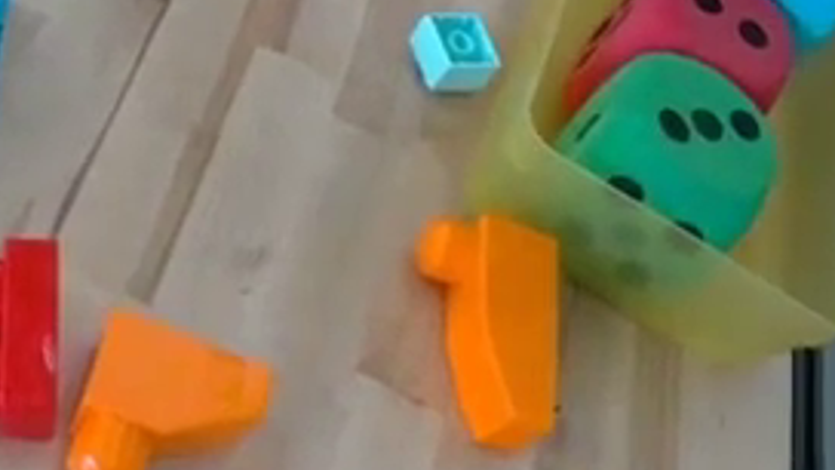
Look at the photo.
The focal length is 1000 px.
- Ignore everything else; how wide is the orange block at (489,259)? Tell me briefly.
- 1.8 inches, roughly.
- Width of the green die at (667,136) greater than 4.9 inches?
- no
- distance from camera to the orange block at (489,259)? Tell me briefly.
- Looks like 16.6 inches.
